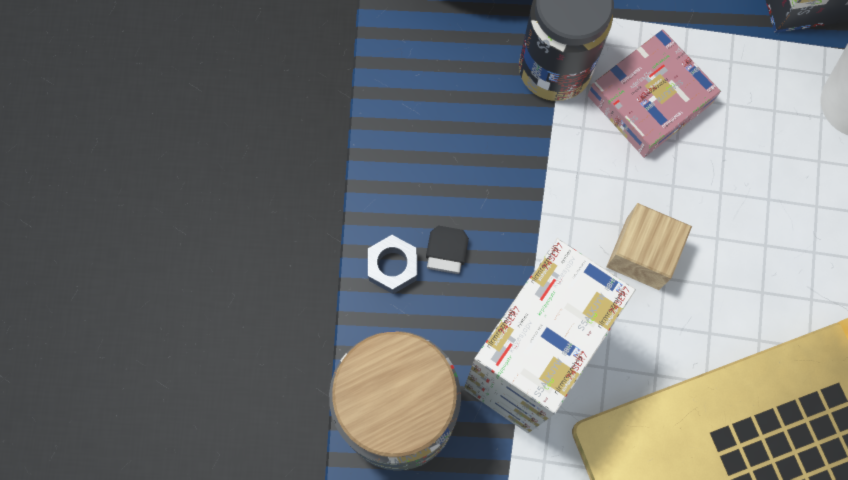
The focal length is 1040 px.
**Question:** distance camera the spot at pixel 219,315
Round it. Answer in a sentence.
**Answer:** I'd estimate 146 cm.

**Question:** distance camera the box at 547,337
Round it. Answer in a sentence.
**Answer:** I'd estimate 67 cm.

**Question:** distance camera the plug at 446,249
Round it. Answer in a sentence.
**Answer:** I'd estimate 84 cm.

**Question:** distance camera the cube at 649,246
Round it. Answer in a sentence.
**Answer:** I'd estimate 81 cm.

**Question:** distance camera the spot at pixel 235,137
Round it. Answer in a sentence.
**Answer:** I'd estimate 152 cm.

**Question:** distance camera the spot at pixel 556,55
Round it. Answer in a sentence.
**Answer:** I'd estimate 80 cm.

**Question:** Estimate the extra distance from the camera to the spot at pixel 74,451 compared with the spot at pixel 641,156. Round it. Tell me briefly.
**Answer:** Estimated 53 cm.

